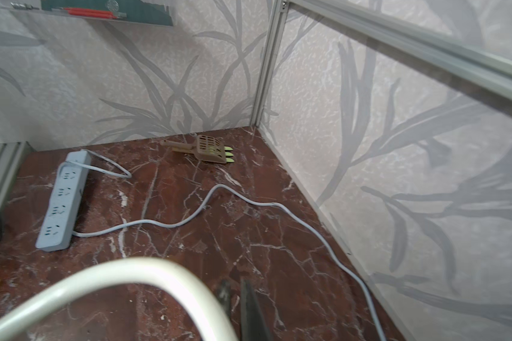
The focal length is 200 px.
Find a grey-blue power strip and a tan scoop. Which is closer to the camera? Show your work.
Grey-blue power strip: at (55, 236), depth ≈ 38.9 cm
Tan scoop: at (207, 147), depth ≈ 60.8 cm
Comparison: 38.9 < 60.8
Answer: grey-blue power strip
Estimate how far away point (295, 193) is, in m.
0.590
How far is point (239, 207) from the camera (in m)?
0.532
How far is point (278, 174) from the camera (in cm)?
63.1
